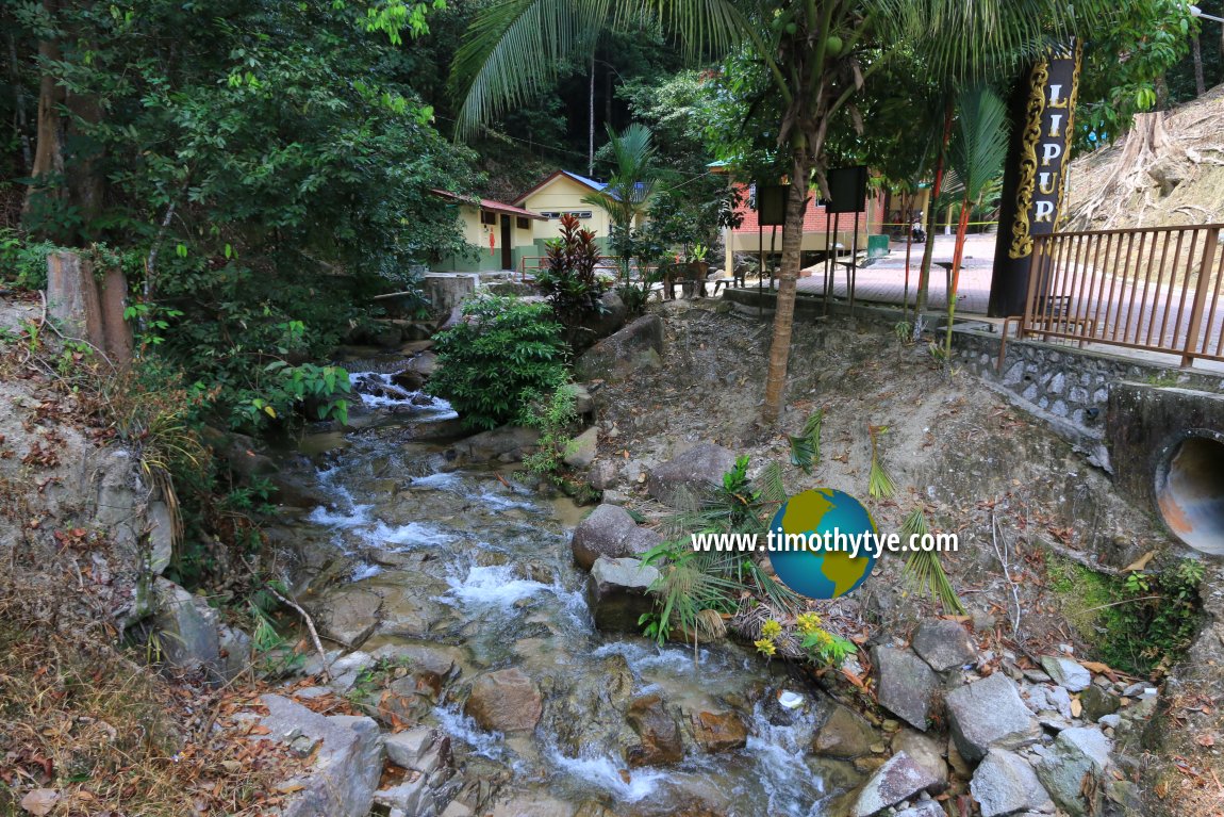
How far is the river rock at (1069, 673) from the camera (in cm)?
455.1
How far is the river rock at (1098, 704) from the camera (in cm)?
428.1
